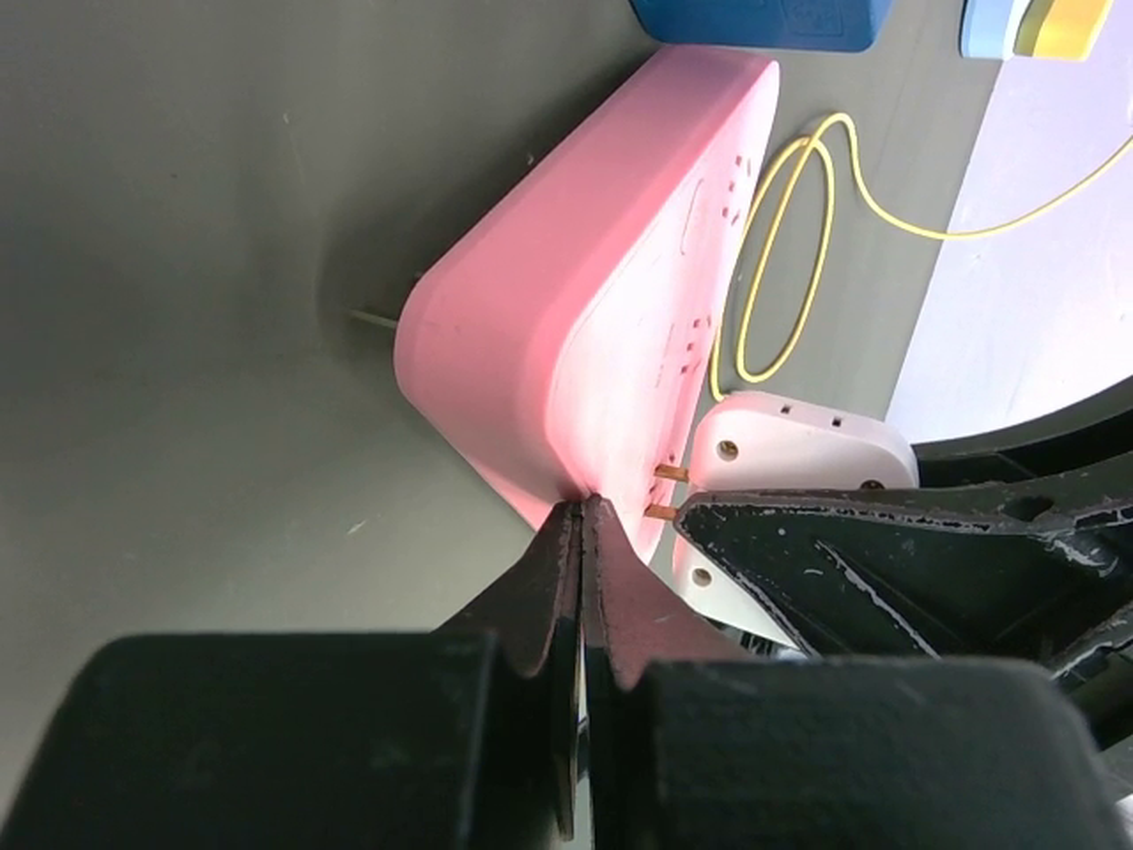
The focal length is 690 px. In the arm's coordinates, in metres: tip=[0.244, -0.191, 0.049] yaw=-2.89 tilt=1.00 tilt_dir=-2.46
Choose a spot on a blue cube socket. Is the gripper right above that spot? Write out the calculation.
Blue cube socket: at (785, 25)
Going straight down, the gripper lands at: (447, 458)
Offset right in the image ≈ 0.074 m
Offset up in the image ≈ 0.092 m
Image right, in the arm's axes = (cos(yaw), sin(yaw)) = (cos(-2.89), sin(-2.89)) = (-0.969, -0.249)
Image up, in the arm's axes = (-sin(yaw), cos(yaw)) = (0.249, -0.969)
Move = offset right · image right + offset up · image up = 0.074 · (-0.969, -0.249) + 0.092 · (0.249, -0.969) = (-0.049, -0.108) m
Target = tip + move = (0.244, -0.191) + (-0.049, -0.108) = (0.195, -0.299) m
Distance to move = √((-0.049)² + (-0.108)²) = 0.119 m
Lined up (within 0.02 m)? 0.119 ≥ 0.02, so no
